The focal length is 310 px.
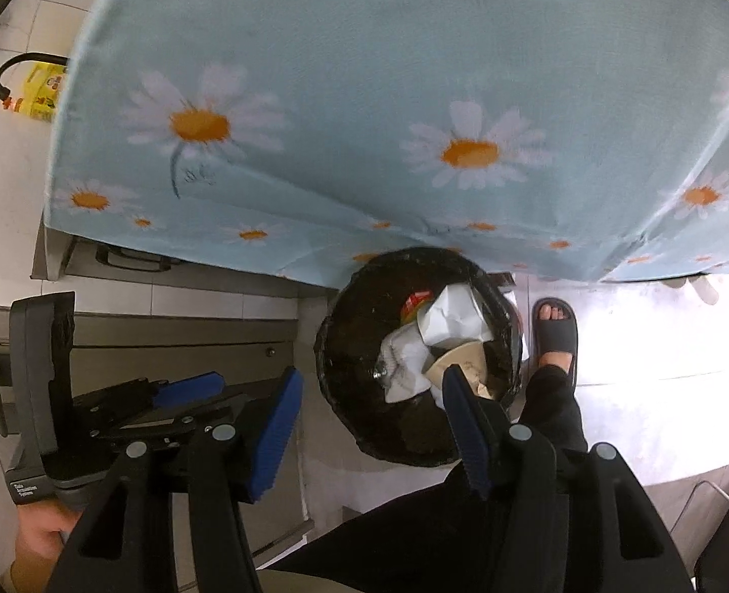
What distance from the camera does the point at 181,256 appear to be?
0.801 feet

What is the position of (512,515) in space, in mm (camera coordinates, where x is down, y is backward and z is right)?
(46, -48, 31)

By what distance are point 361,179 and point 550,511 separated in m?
0.141

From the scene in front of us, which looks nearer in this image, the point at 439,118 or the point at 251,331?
the point at 439,118

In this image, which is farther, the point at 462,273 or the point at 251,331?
the point at 251,331

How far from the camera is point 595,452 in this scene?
6.0 centimetres

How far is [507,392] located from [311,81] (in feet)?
1.007

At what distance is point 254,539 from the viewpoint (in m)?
0.822

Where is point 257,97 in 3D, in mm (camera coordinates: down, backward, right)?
(-56, -71, -31)

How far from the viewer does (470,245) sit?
25.4 centimetres

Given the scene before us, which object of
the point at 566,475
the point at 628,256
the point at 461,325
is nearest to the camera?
the point at 566,475

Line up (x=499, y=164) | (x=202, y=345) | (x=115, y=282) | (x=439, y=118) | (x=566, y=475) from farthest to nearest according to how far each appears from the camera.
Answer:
(x=202, y=345) > (x=115, y=282) > (x=499, y=164) > (x=439, y=118) > (x=566, y=475)

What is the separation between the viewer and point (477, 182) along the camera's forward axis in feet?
0.416

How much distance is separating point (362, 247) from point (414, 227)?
88mm

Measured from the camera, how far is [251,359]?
0.922 meters

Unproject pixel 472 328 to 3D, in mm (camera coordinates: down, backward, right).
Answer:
(37, -339, 123)

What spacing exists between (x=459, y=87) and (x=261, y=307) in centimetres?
96.7

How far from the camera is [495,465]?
66mm

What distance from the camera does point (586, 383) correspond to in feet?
2.098

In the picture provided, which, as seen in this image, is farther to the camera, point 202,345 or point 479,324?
point 202,345

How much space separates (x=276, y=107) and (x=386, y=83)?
0.108 feet

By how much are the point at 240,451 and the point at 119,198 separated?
0.145 metres

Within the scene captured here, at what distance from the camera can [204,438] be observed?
7.0 cm
